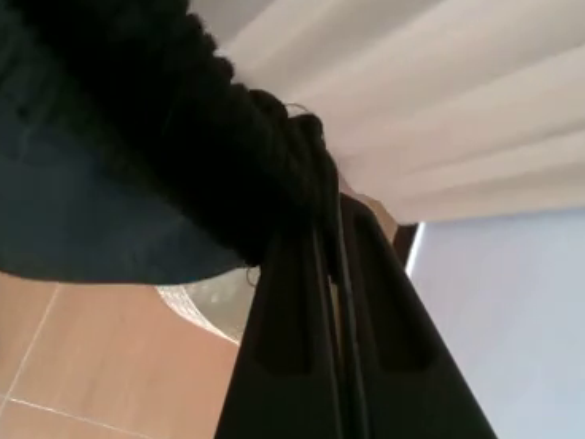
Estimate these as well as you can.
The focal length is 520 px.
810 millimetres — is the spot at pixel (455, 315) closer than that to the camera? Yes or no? No.
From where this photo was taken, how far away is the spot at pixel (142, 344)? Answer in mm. 1205
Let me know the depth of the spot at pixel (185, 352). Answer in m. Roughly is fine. 1.26
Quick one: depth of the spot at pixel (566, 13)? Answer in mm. 691
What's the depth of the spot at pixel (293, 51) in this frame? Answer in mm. 1027
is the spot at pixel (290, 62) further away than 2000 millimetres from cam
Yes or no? No.
